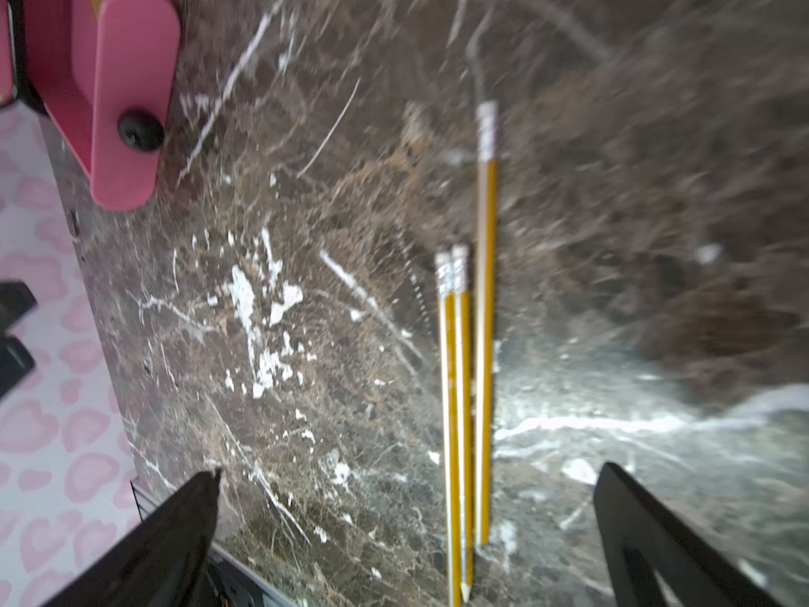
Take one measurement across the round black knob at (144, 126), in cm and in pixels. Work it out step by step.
Actual span: about 2.9 cm
Opposite edges: (127, 145), (154, 117)
Apparent span = sqrt((154 - 127)^2 + (145 - 117)^2) = 39 px
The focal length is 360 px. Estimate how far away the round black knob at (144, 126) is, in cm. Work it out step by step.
Depth = focal length * actual span / apparent span = 360 * 2.9 / 39 = 26.8 cm
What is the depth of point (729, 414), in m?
0.115
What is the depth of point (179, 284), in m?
0.354
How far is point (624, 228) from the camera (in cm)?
12.2
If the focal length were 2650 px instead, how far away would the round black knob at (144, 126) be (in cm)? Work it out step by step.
Depth = focal length * actual span / apparent span = 2650 * 2.9 / 39 = 197.1 cm
